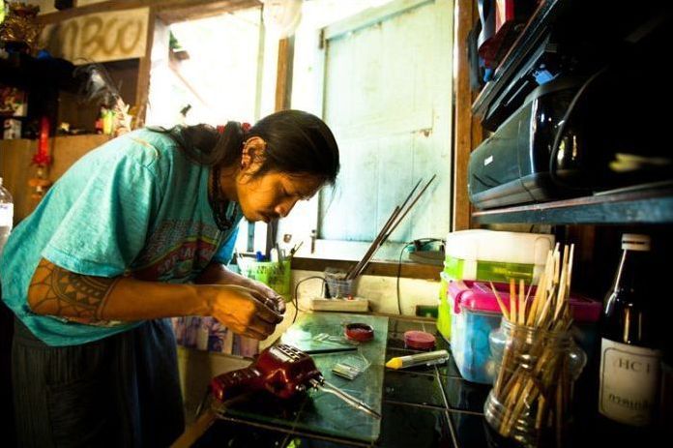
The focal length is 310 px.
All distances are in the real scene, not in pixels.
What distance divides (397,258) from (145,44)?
2.17m

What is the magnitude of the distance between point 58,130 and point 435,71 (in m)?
2.54

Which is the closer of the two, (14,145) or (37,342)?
(37,342)

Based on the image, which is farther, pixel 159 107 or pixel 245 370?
pixel 159 107

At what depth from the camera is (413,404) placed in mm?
730

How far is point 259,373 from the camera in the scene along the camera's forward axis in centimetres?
72

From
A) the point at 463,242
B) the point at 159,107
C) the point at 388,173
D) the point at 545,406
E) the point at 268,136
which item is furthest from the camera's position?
the point at 159,107

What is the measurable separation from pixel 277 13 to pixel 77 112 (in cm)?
168

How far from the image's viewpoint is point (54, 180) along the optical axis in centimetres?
213

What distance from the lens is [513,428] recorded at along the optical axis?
593 mm

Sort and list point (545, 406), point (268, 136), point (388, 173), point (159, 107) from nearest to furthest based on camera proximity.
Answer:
point (545, 406) → point (268, 136) → point (388, 173) → point (159, 107)

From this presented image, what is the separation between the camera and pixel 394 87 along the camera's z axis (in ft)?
6.13

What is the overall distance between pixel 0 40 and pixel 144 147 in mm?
2232

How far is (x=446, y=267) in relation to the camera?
1188mm

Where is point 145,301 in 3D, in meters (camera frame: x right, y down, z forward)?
(-0.44, 0.18, 0.72)

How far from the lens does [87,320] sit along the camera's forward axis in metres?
0.88

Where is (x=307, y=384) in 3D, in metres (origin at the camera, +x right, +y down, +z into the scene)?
(-0.07, 0.38, 0.73)

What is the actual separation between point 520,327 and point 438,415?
0.28 m

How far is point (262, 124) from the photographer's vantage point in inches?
35.4

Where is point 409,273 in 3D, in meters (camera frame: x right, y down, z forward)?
(0.37, 0.25, 1.59)

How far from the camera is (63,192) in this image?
809 millimetres

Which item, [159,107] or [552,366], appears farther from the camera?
[159,107]

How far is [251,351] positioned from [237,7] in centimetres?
212
